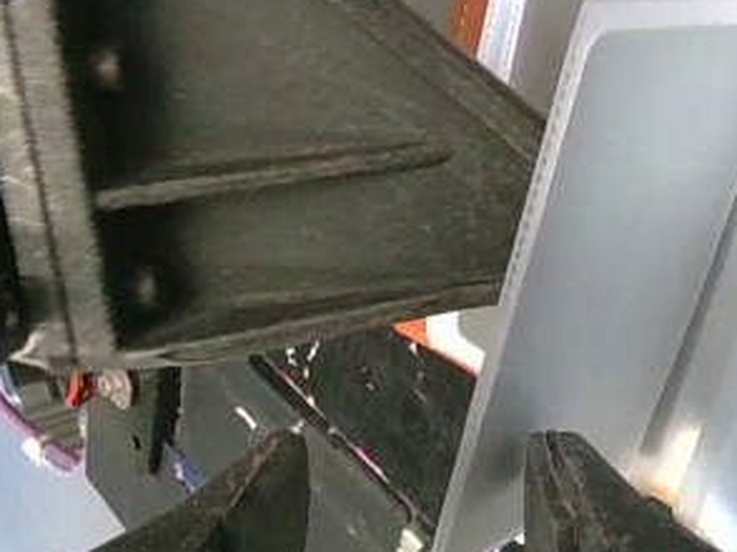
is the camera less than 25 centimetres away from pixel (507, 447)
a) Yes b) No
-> a) Yes
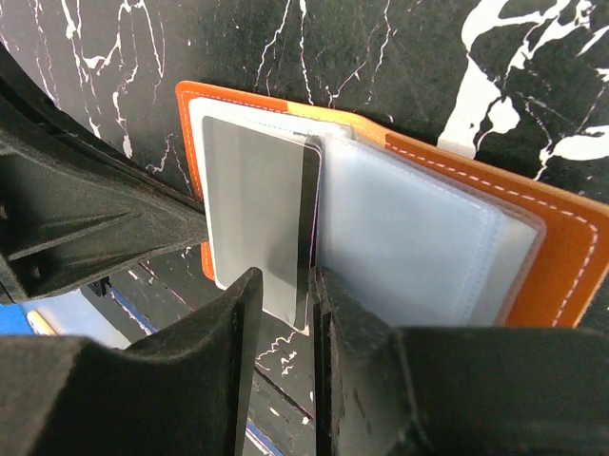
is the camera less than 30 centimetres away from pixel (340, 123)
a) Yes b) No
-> a) Yes
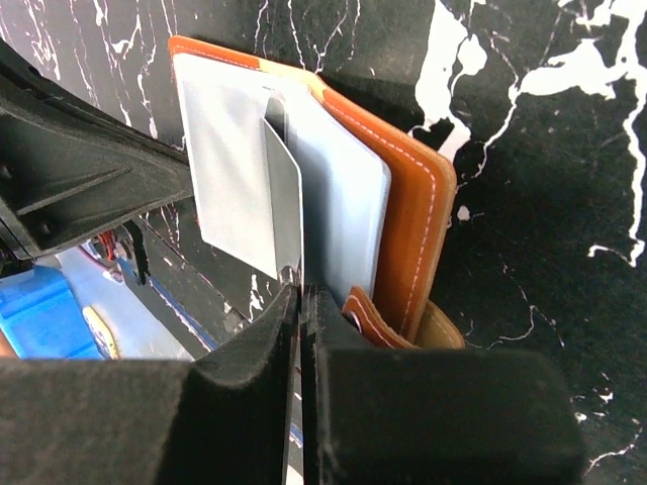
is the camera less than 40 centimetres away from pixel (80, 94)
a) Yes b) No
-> a) Yes
